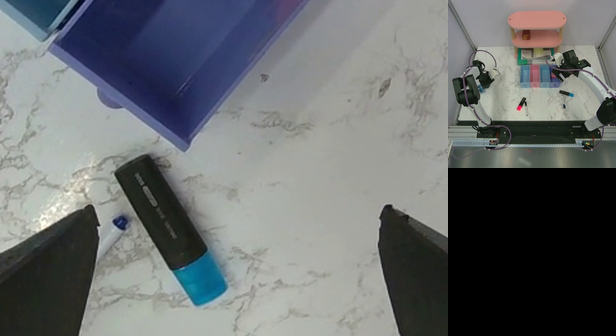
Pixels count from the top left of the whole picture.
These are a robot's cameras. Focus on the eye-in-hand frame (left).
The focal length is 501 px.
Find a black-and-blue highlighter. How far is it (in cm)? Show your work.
Position in the image: (172, 246)
Opposite edges: (153, 242), (189, 219)
Size in pixels = √((189 - 153)² + (242 - 219)²) = 43 px
Physical size ≈ 2.6 cm
Depth = focal length × physical size / size in pixels = 501 × 2.6 / 43 = 30.3 cm
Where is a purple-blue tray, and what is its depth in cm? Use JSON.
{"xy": [172, 30], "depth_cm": 28.4}
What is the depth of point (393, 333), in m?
0.39
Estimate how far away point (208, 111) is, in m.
0.23
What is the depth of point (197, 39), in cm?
28.9
